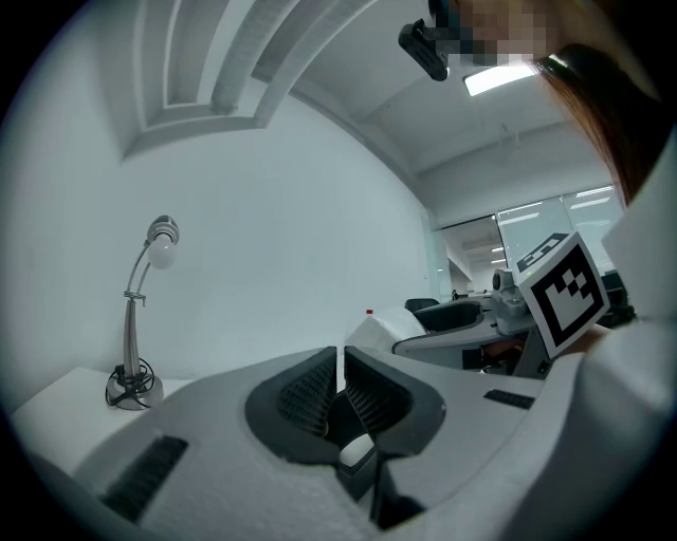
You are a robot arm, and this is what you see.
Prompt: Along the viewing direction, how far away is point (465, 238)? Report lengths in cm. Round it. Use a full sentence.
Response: Relative to the camera, point (465, 238) sits at a depth of 395 cm.

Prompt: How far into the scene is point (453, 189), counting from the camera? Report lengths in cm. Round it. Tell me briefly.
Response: The depth of point (453, 189) is 222 cm.

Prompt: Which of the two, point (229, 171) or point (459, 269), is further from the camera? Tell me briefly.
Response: For point (229, 171) versus point (459, 269), the deeper object is point (459, 269).

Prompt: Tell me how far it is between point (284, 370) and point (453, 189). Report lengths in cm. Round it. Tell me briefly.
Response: The 3D distance between point (284, 370) and point (453, 189) comes to 324 cm.

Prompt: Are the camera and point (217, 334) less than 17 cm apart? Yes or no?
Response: No

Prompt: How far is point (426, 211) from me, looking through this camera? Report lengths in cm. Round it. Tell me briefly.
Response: The camera's distance to point (426, 211) comes out to 214 cm.

